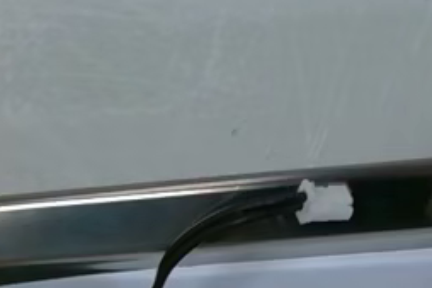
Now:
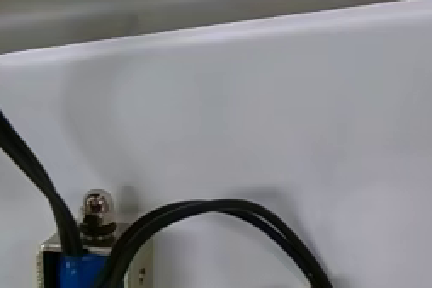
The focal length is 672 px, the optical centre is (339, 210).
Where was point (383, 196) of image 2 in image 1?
out of view
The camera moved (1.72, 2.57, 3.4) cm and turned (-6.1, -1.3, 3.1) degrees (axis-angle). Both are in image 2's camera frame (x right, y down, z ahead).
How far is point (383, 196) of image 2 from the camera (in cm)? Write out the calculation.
Match in image 1: out of view, so can't triangulate
Estimated depth ~ 12.2 cm
